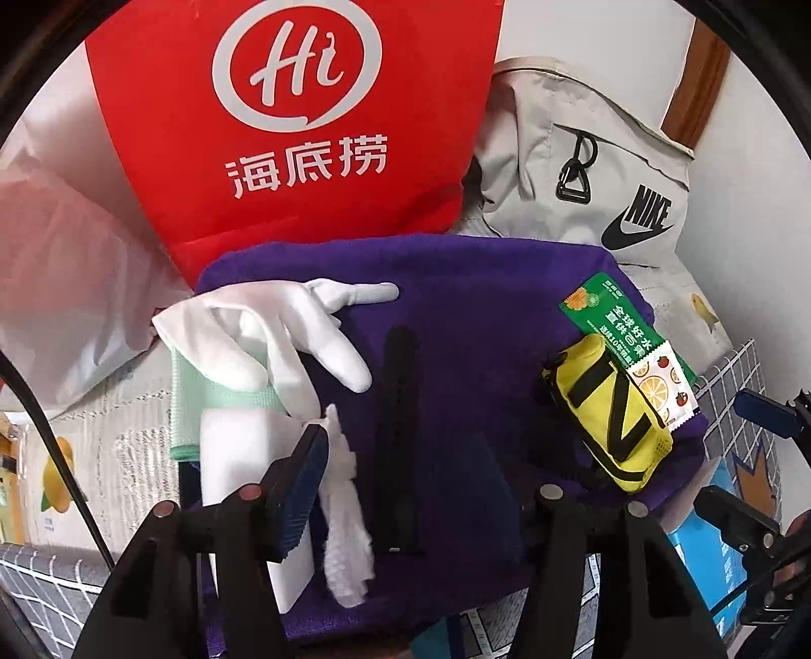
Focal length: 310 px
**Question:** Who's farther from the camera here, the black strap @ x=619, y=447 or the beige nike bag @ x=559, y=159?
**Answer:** It would be the beige nike bag.

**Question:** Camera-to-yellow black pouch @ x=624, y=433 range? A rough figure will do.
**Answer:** Depth: 15 centimeters.

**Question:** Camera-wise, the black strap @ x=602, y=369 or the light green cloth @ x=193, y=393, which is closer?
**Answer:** Should be the light green cloth.

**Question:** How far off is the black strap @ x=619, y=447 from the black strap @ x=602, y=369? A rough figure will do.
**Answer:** I get 5 centimeters.

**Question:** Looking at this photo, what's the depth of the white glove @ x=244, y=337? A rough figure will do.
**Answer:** Roughly 14 centimeters.

